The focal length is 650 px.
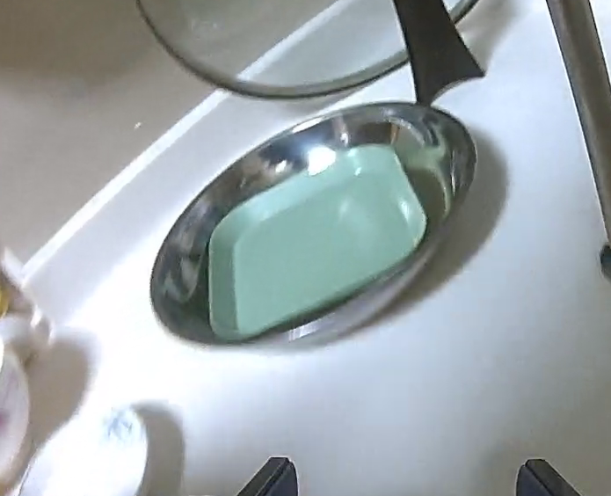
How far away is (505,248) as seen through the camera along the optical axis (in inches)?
13.38

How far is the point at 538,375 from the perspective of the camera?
27.2 centimetres

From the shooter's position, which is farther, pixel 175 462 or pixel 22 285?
pixel 22 285

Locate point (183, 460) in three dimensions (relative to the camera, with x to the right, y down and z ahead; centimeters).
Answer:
(-6.7, 11.1, 33.5)

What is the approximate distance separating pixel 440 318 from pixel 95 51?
333mm

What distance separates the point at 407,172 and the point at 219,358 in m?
0.16

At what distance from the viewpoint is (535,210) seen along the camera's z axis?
0.35m

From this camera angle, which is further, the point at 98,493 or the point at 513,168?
the point at 513,168

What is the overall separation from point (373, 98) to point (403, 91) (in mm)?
26

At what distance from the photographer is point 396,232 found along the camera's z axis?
37.4 centimetres

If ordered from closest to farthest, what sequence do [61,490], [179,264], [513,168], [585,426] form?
[585,426] → [61,490] → [513,168] → [179,264]

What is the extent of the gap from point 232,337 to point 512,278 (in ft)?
0.51

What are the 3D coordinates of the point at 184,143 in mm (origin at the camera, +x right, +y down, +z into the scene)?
(-99, -85, 526)

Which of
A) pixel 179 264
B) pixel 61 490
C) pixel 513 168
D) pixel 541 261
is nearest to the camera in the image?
pixel 541 261

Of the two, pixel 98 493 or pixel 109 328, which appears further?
pixel 109 328

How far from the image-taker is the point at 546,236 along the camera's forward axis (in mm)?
333

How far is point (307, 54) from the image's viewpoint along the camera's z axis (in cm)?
57.0

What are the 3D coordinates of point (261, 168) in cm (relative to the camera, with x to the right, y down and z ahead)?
(-3.2, -5.7, 47.3)

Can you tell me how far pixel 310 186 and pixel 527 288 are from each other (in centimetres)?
18.9

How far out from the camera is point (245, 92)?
50.6 centimetres

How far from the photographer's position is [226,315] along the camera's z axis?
39.6cm

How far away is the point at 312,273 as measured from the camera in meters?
0.40

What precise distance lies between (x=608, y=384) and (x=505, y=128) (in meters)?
0.22
